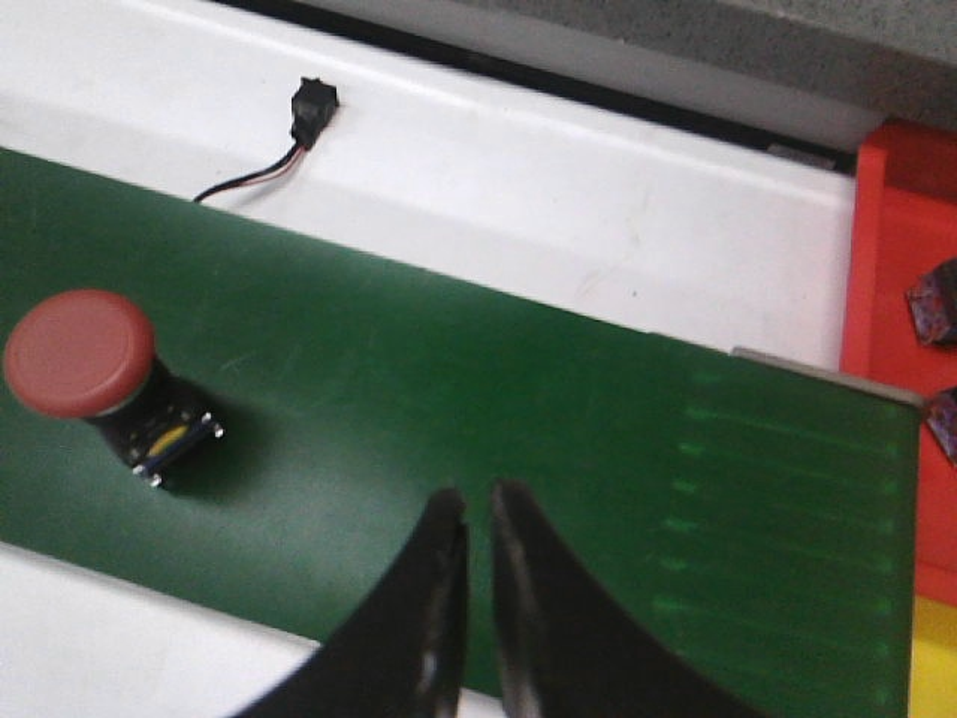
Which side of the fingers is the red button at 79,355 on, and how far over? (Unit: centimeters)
Just about 11.3 cm left.
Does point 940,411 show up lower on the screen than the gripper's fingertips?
No.
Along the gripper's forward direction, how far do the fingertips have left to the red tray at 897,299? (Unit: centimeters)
About 26.3 cm along the axis.
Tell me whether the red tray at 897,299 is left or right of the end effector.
Right, no doubt.
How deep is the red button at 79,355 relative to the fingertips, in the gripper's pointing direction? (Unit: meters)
Roughly 0.096 m ahead of the tips.
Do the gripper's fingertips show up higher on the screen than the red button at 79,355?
No.
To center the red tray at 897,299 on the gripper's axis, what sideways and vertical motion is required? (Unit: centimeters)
It's 21.7 cm right and 4.2 cm down.
